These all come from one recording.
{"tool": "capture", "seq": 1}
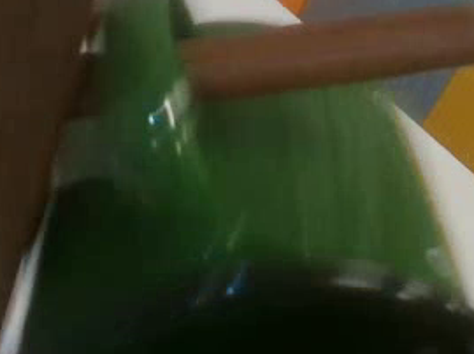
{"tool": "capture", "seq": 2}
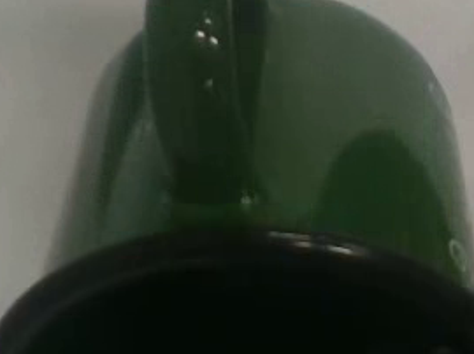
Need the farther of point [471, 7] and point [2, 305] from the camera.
point [2, 305]
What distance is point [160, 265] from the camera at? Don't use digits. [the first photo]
fourteen centimetres
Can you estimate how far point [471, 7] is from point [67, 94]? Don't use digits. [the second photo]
thirteen centimetres
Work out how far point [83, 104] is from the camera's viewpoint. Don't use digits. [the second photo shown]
thirty-four centimetres
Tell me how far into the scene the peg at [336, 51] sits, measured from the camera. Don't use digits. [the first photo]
fifteen centimetres
